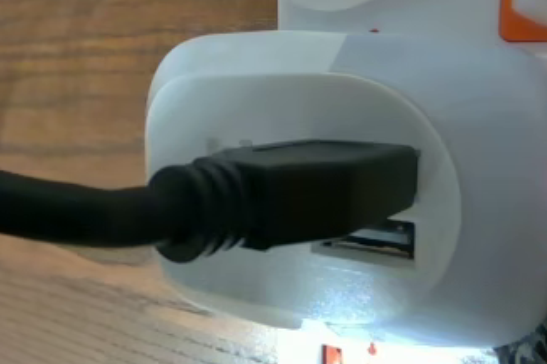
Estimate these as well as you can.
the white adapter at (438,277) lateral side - right
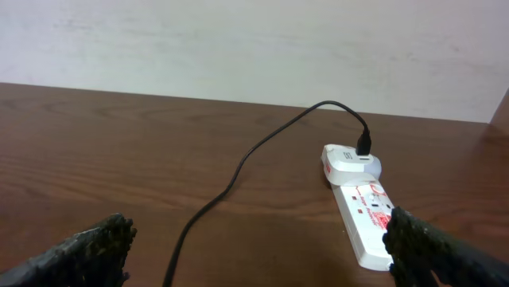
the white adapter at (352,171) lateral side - right
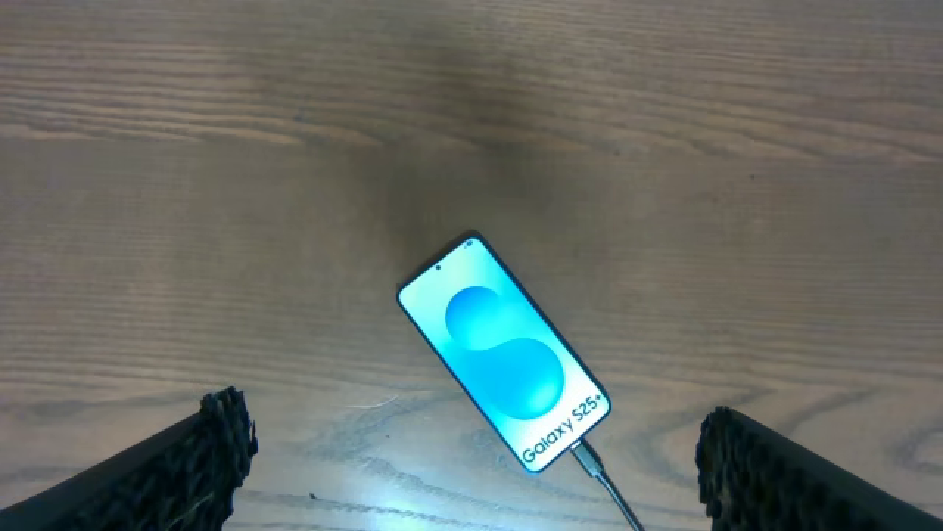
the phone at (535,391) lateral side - right
